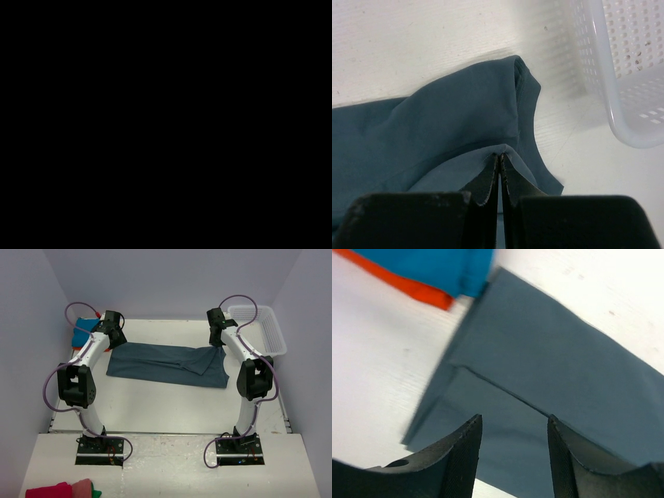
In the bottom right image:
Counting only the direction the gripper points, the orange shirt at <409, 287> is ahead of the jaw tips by 14.2 centimetres.
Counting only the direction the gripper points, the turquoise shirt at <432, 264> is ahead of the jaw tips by 12.3 centimetres.
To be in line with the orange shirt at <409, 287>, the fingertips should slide 10.2 centimetres to the left.
